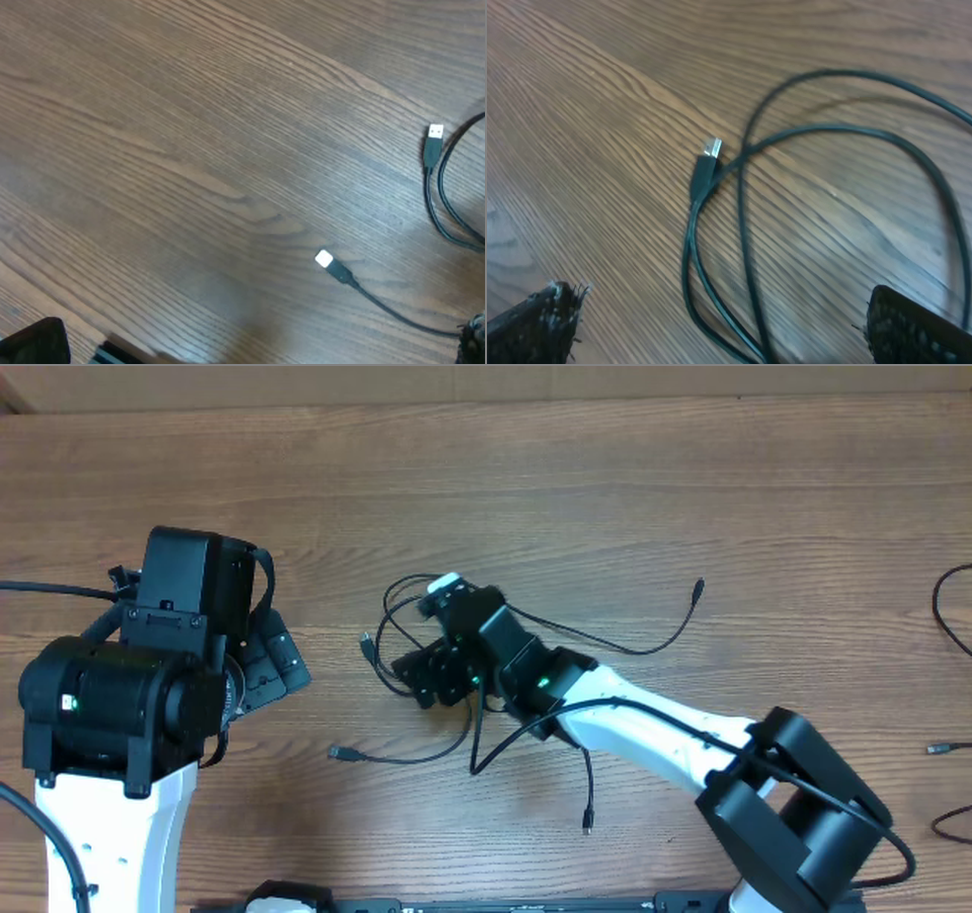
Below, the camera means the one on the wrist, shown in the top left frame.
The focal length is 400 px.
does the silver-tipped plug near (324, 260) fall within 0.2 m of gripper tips Nope.
